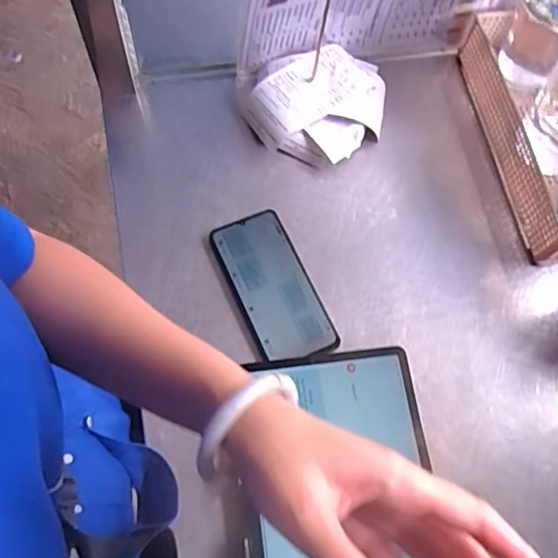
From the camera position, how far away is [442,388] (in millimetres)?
554

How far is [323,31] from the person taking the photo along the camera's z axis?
2.104 feet

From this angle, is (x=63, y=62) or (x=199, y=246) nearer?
(x=199, y=246)

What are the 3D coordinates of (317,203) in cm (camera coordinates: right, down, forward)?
(4.2, -8.4, 62.5)

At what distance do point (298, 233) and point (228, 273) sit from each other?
3.47 inches

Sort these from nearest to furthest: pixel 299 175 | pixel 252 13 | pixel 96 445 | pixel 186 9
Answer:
pixel 96 445
pixel 252 13
pixel 299 175
pixel 186 9

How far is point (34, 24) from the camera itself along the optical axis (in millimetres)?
1710

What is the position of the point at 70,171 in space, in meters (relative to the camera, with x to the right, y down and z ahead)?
(-0.588, -0.303, 1.581)

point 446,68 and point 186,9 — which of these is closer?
point 446,68

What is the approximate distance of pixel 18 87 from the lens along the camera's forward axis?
1664mm

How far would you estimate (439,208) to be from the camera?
67.7 cm

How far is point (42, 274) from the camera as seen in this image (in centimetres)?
35.1

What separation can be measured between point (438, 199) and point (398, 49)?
0.196 m

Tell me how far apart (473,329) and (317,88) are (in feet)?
1.036

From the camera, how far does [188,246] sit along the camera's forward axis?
59.5 centimetres

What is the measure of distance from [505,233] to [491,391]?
7.68 inches

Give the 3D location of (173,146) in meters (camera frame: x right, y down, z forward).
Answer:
(-0.121, -0.151, 0.641)

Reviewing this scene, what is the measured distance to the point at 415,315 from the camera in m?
0.585

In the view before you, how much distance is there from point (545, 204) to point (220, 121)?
1.230ft

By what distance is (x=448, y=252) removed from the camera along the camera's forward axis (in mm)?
630

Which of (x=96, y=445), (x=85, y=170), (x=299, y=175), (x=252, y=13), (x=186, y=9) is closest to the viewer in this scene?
(x=96, y=445)

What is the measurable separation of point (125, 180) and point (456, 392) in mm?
414

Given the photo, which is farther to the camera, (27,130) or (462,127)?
(27,130)
